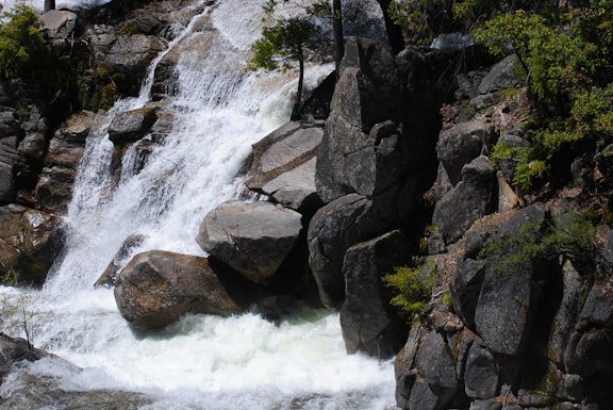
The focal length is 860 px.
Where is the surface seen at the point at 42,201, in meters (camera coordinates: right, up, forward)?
(-6.99, 0.08, 22.57)

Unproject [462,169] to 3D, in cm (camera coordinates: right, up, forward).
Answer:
(282, 64, 1574)

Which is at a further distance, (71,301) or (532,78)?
(71,301)

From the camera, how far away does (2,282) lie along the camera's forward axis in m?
21.7

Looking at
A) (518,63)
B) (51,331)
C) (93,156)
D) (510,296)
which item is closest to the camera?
(510,296)

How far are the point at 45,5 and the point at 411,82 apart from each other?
50.8ft

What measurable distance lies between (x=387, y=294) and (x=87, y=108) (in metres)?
11.8

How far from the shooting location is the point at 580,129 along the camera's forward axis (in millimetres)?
13256

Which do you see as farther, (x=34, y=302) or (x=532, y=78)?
(x=34, y=302)

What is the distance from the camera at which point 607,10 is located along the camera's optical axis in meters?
13.0

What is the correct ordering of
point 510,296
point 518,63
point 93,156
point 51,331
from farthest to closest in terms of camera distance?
point 93,156
point 51,331
point 518,63
point 510,296

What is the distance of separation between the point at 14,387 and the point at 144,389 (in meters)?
2.32

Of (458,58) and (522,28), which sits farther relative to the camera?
(458,58)

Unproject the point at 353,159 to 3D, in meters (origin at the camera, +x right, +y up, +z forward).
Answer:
(0.93, 0.90, 16.96)

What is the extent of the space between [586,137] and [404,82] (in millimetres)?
4357

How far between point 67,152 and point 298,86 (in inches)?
260

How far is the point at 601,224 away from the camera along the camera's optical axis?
12702 millimetres

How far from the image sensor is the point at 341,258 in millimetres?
16911

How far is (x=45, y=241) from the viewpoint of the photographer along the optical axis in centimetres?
2170

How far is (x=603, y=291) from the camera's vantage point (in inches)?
463

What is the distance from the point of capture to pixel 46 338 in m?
18.5

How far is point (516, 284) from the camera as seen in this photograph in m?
12.8

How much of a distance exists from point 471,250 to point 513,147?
2.05 meters
